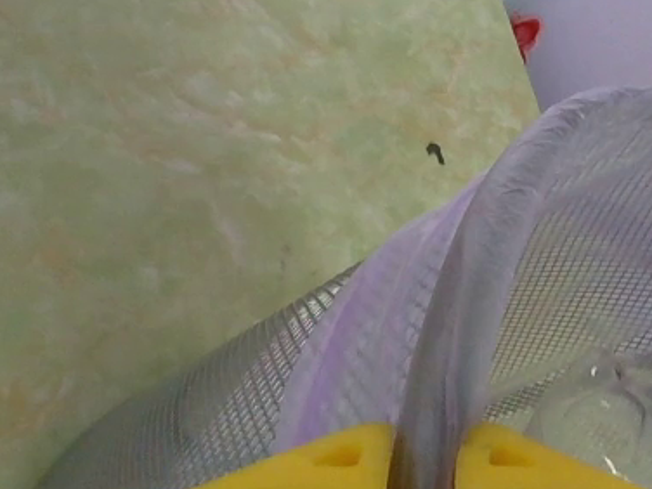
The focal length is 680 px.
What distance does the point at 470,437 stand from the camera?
8.4 centimetres

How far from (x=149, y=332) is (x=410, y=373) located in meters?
0.294

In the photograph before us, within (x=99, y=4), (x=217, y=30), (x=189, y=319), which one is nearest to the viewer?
(x=189, y=319)

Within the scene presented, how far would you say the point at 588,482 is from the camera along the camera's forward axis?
0.071 m

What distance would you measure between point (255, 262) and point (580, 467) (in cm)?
35.0

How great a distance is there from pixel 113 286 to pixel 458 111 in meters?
0.350

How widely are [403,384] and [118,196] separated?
0.314m

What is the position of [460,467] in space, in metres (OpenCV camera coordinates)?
(0.016, 0.026, 0.078)

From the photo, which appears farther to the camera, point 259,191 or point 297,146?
point 297,146

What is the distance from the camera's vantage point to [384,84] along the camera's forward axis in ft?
1.780

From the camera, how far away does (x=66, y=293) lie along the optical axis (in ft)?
1.144

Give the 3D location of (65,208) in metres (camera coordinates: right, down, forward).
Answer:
(-0.130, -0.019, 0.361)

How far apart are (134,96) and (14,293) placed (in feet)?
0.435

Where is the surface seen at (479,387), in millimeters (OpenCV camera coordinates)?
(20, 19, 90)

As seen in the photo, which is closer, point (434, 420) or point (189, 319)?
point (434, 420)

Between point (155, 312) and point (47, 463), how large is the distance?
3.36 inches

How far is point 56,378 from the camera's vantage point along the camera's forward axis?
335 mm

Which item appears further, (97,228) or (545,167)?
(97,228)

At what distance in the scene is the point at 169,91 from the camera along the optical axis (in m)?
0.419

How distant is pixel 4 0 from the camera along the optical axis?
0.375 m

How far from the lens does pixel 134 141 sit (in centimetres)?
39.6

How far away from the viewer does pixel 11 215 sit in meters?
0.345

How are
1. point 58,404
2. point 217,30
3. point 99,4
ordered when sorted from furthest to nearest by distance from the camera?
point 217,30, point 99,4, point 58,404
